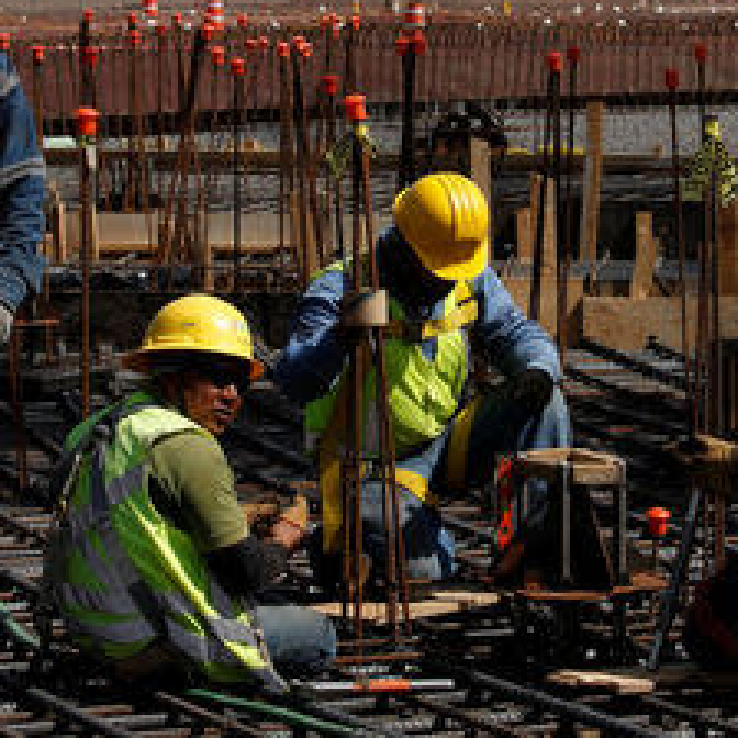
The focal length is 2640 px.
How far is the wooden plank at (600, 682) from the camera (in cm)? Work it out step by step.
Edge pixels: (547, 675), (656, 689)
True span ≈ 27.5 cm
Span in the image = √((656 - 547)² + (689 - 675)²) = 110 px
Distance = focal length · true span / span in the image = 2640 · 27.5 / 110 = 660.0 cm
